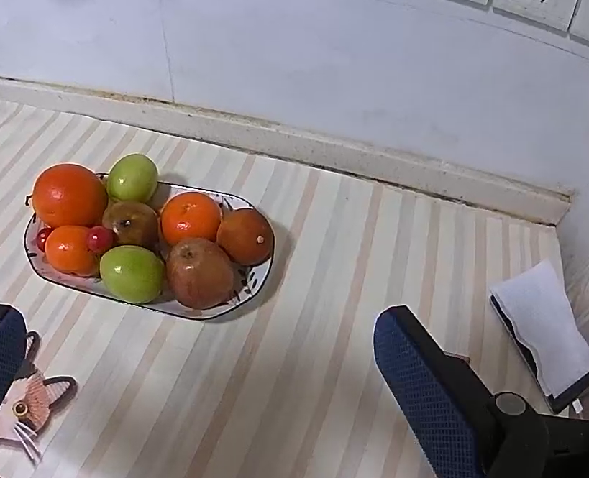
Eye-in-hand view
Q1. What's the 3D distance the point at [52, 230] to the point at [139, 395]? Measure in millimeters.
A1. Approximately 201mm

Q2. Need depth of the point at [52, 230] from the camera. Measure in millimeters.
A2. Approximately 424mm

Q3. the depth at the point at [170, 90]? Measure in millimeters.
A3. Approximately 538mm

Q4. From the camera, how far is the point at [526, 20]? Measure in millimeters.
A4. Approximately 356mm

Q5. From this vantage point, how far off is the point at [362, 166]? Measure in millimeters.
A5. Approximately 548mm

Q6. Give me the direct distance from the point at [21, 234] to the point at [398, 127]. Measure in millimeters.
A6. Approximately 468mm

